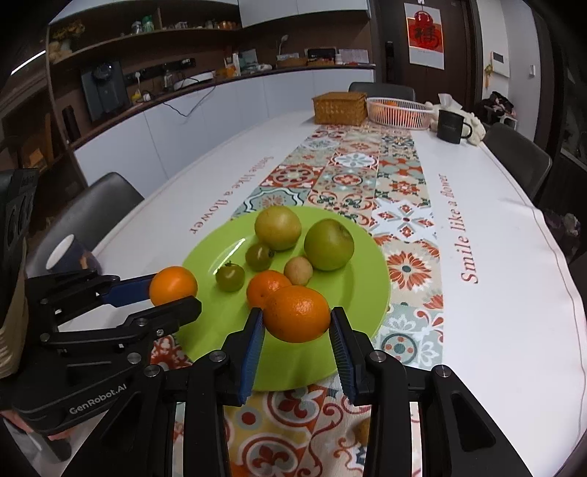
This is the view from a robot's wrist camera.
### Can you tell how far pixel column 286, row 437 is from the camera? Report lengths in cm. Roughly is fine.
Around 13 cm.

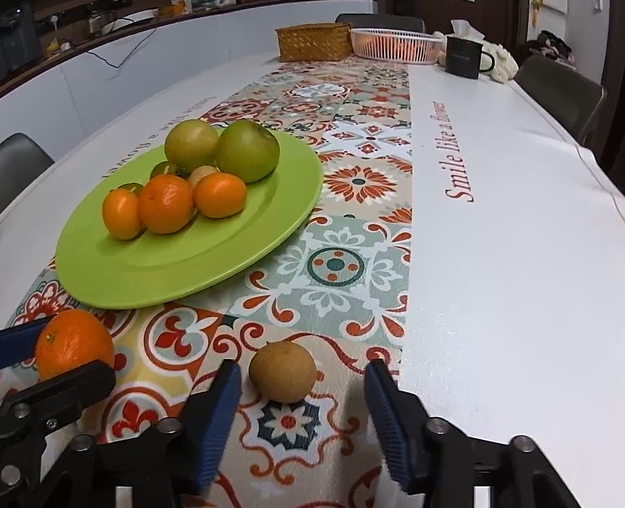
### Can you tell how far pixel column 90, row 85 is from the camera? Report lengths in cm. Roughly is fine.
Around 81 cm.

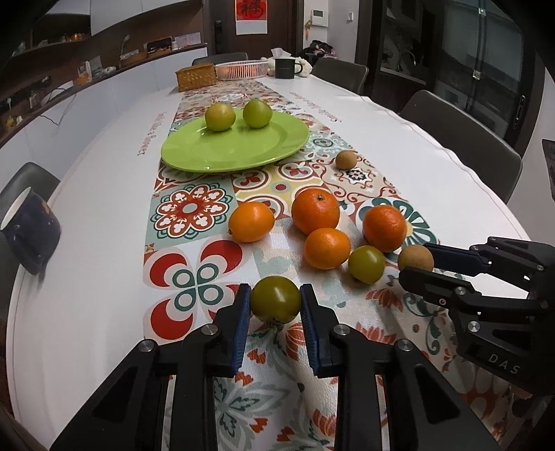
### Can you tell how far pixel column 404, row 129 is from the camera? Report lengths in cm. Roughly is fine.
Around 39 cm.

